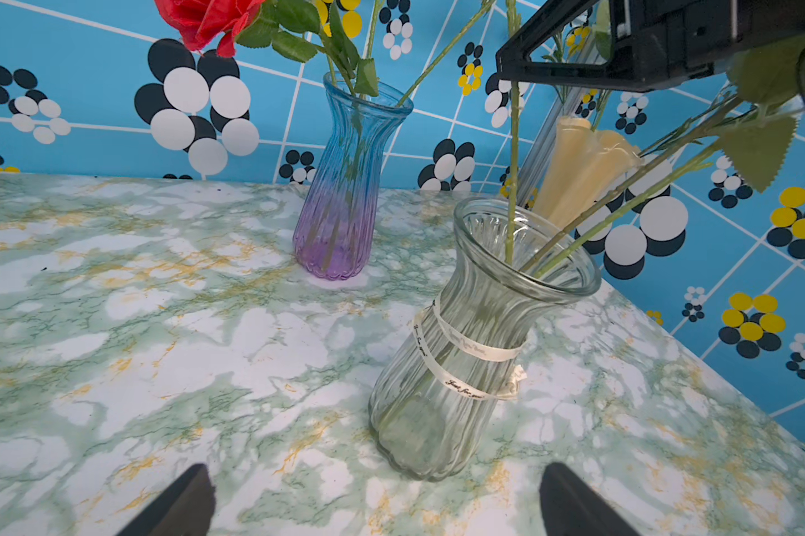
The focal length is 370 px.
Estimate the left/right move needed to align the gripper with the stem at (557, 238). No need to be exact.
right: 13 cm
Is the gripper going to be short of the stem at (557, 238) even after moving 39 cm in the direction it points?
nope
